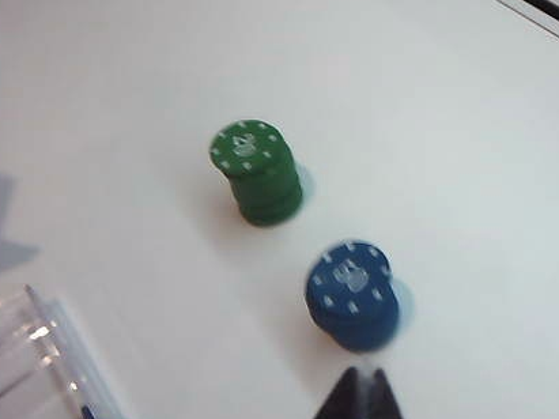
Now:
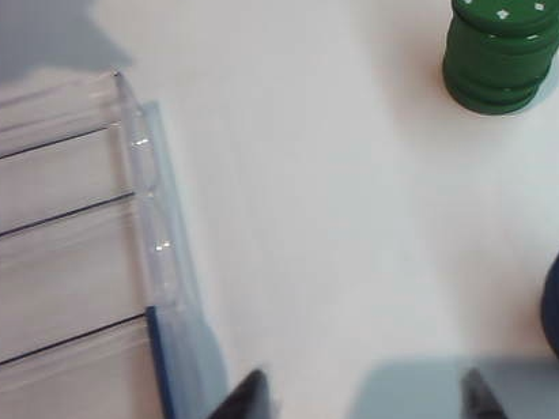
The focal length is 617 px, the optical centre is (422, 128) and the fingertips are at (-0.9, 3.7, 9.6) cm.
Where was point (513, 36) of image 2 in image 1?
[259, 174]
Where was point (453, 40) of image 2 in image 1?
[235, 190]
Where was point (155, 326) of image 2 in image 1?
[91, 418]
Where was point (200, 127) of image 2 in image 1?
[89, 302]
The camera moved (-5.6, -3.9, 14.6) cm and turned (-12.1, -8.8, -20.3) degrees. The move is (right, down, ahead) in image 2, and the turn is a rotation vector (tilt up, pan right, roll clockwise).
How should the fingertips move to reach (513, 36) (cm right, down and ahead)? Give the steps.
Match in image 1: (259, 174)
Lens distortion: small
Without the rotation = (259, 174) rotated by (12.1, 8.8, 20.3) degrees = (371, 4)
Disparity in x = 371 - 513 = -142 px
Pixels from centre = 371 - 422 = -51 px
Depth = (focal length * move right - pixels from centre * move ahead) / disparity = (617 * (-5.6) - (-51) * 14.6) / (-142) = (-3455.2 - (-744.6)) / (-142) = -2710.6 / (-142) = 19.1 cm
Right of the camera = (x - centre x) * depth / focal length = (513 - 422) * 19.1 / 617 = 2.8 cm
Down from the camera = (y - centre y) * depth / focal length = (36 - 128) * 19.1 / 617 = -2.8 cm
Offset = (right, down, depth) - fingertips = (2.8, -2.8, 19.1) - (-0.9, 3.7, 9.6) = (3.7, -6.5, 9.5) cm
Between the fingers? no
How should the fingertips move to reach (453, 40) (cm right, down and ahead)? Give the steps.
Match in image 1: (235, 190)
Lens distortion: small
Without the rotation = (235, 190) rotated by (12.1, 8.8, 20.3) degrees = (345, 11)
Disparity in x = 345 - 453 = -108 px
Pixels from centre = 345 - 422 = -77 px
Depth = (focal length * move right - pixels from centre * move ahead) / disparity = (617 * (-5.6) - (-77) * 14.6) / (-108) = (-3455.2 - (-1124.2)) / (-108) = -2331 / (-108) = 21.6 cm
Right of the camera = (x - centre x) * depth / focal length = (453 - 422) * 21.6 / 617 = 1.1 cm
Down from the camera = (y - centre y) * depth / focal length = (40 - 128) * 21.6 / 617 = -3.1 cm
Offset = (right, down, depth) - fingertips = (1.1, -3.1, 21.6) - (-0.9, 3.7, 9.6) = (2.0, -6.8, 12.0) cm
Between the fingers? no
